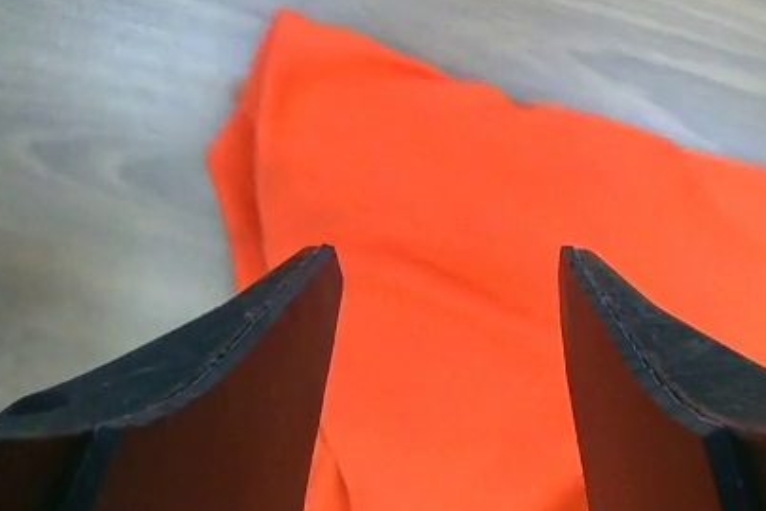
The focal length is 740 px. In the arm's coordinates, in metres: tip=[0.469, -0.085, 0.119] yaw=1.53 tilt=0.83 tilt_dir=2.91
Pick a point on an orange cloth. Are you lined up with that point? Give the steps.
Orange cloth: pixel (447, 190)
Spot straight below the gripper: (395, 205)
Offset right in the picture ≈ 0.018 m
Offset up in the picture ≈ 0.005 m
Picture right, in the arm's axes = (cos(yaw), sin(yaw)) = (cos(1.53), sin(1.53)) = (0.041, 0.999)
Picture up, in the arm's axes = (-sin(yaw), cos(yaw)) = (-0.999, 0.041)
Move = offset right · picture right + offset up · picture up = 0.018 · (0.041, 0.999) + 0.005 · (-0.999, 0.041) = (-0.004, 0.018) m
New position = tip + move = (0.469, -0.085) + (-0.004, 0.018) = (0.465, -0.067) m
Length of the move = √((-0.004)² + 0.018²) = 0.018 m
Lined up (within 0.02 m)? 0.018 < 0.02, so yes
